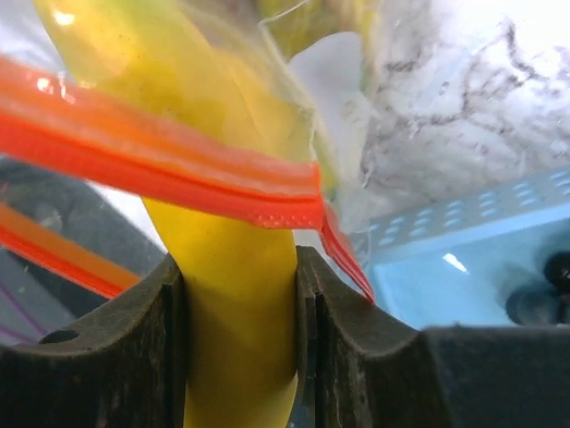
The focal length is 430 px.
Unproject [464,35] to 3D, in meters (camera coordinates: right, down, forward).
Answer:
(0.087, -0.087, 0.207)

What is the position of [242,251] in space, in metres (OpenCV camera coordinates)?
(-0.011, 0.010, 0.111)

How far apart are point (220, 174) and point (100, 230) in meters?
0.276

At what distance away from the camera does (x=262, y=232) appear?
11.3cm

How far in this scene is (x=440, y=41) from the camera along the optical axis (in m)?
0.212

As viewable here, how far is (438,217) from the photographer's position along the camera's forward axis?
200mm

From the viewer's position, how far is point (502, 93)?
0.210m

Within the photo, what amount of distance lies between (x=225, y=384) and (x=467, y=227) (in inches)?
4.01

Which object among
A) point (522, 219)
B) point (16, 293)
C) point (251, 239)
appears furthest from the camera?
point (16, 293)

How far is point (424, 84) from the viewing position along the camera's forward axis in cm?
22.1

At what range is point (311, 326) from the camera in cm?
9.6

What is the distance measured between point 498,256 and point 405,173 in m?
0.065

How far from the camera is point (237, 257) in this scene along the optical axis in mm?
111

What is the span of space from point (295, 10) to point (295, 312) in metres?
0.174

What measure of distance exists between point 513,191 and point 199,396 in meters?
0.165

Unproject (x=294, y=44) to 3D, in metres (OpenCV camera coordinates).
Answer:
(0.005, -0.094, 0.234)

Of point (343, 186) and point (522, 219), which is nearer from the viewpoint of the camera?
point (522, 219)

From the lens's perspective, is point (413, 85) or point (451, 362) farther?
point (413, 85)

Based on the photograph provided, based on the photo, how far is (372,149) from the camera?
242 mm

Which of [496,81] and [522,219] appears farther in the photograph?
[496,81]

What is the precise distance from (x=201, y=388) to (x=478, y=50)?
7.65 inches

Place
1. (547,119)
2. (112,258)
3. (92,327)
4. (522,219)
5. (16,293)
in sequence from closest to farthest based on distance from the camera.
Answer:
(92,327) → (522,219) → (547,119) → (112,258) → (16,293)

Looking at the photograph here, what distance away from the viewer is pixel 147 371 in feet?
0.244
